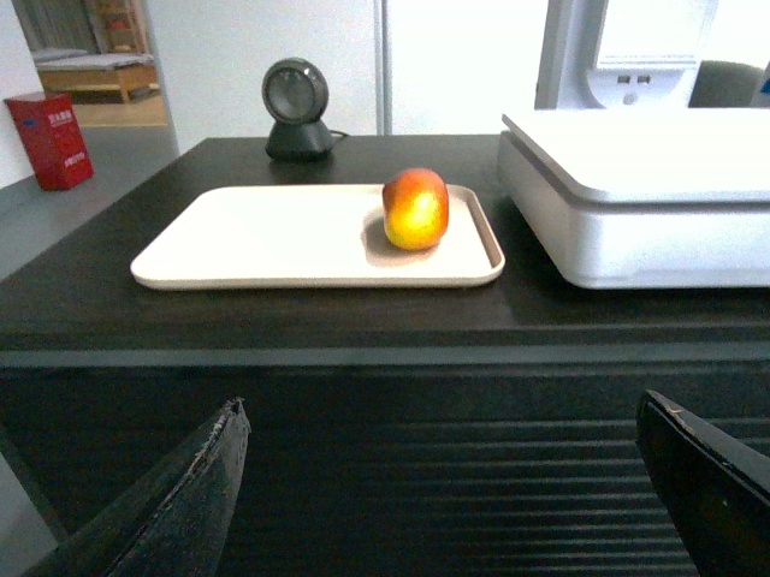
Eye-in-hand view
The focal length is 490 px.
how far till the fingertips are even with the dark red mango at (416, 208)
309 mm
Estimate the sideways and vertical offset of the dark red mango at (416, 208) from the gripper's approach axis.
right: 10 mm; down: 70 mm
